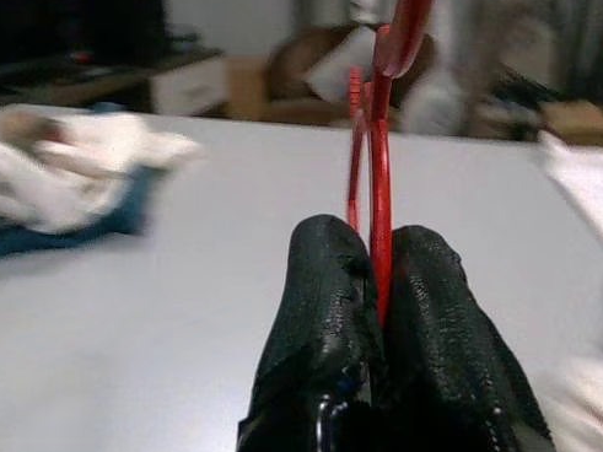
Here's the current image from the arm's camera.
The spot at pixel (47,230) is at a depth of 484 mm.
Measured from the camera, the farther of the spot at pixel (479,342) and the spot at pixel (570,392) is the spot at pixel (570,392).
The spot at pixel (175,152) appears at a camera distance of 684 mm.
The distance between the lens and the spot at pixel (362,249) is 84 mm.
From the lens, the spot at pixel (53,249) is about 518 mm away.
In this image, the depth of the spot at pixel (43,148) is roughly 484 mm.
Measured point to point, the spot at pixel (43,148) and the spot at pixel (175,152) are 215 mm apart.
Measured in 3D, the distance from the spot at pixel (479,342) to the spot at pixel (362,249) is 26 mm.
